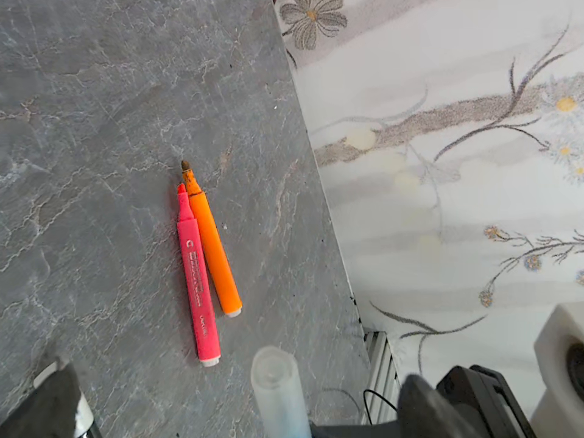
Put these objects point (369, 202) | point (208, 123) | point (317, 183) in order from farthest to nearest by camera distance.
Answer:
1. point (369, 202)
2. point (317, 183)
3. point (208, 123)

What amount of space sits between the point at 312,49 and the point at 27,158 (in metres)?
0.535

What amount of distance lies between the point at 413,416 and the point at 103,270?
7.58 inches

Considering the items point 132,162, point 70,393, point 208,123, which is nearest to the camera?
point 70,393

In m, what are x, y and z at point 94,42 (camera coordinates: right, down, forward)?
(-0.132, -0.109, 0.245)

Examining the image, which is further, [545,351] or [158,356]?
[158,356]

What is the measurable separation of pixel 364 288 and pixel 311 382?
0.983 ft

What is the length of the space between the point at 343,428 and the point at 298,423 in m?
0.041

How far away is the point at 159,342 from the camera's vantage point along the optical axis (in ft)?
0.880

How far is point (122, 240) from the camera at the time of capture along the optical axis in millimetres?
249

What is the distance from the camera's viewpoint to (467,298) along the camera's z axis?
70.1 cm

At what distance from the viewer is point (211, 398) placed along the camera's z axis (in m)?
0.310

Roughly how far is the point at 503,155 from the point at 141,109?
52.7cm

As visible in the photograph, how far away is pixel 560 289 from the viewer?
65.3 cm

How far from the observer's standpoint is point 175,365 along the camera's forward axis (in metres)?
0.280

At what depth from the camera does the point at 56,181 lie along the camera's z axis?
0.210 m

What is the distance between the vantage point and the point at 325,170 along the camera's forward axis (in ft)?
2.309

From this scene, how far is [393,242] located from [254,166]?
0.355 m

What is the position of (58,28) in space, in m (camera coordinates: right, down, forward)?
(-0.142, -0.107, 0.219)

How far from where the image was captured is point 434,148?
64.1cm

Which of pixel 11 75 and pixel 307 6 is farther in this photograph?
pixel 307 6

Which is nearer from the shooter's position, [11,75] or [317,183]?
[11,75]

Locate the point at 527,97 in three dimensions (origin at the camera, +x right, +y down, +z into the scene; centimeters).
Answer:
(31.4, -15.8, 58.3)
